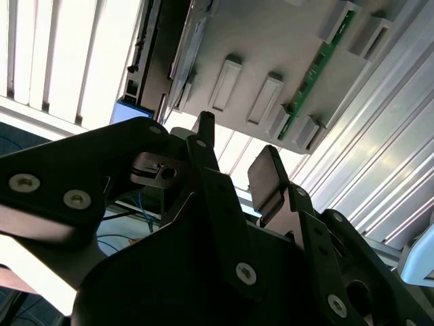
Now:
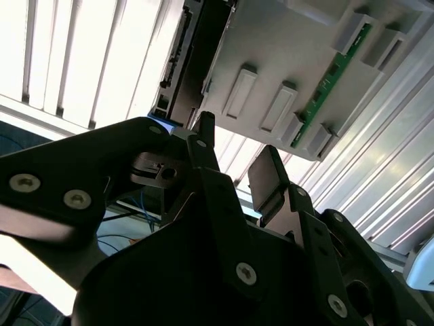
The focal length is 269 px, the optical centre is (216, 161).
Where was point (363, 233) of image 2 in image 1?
[357, 228]
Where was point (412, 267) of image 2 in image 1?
[406, 262]
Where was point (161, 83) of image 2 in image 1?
[128, 67]
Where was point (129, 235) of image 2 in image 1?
[129, 235]
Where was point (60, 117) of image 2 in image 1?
[46, 112]
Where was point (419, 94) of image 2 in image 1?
[408, 83]
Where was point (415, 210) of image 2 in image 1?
[408, 203]
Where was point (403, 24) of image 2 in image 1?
[389, 11]
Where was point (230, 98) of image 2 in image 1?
[215, 90]
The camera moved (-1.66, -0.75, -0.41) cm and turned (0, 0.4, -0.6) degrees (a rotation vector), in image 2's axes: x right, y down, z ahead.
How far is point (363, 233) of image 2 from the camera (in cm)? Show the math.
Match in image 1: (357, 228)
Lens distortion: small
Without the rotation = (357, 228) rotated by (0, -0.4, 0.6) degrees = (354, 229)
Disparity in x = 354 - 363 = -9 px, too small to triangulate
Depth by eye: about 40.9 cm
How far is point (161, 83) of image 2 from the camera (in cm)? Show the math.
Match in image 1: (128, 67)
Lens distortion: small
Without the rotation = (128, 67) rotated by (0, -0.4, 0.6) degrees = (127, 66)
Disparity in x = 127 - 161 = -34 px
Pixels from centre = 127 - 216 = -89 px
Depth = (focal length * move right - pixels from centre * move ahead) / disparity = (269 * (-1.66) - (-89) * (-0.41)) / (-34) = (-446.54 - 36.49) / (-34) = -483.03 / (-34) = 14.2 cm
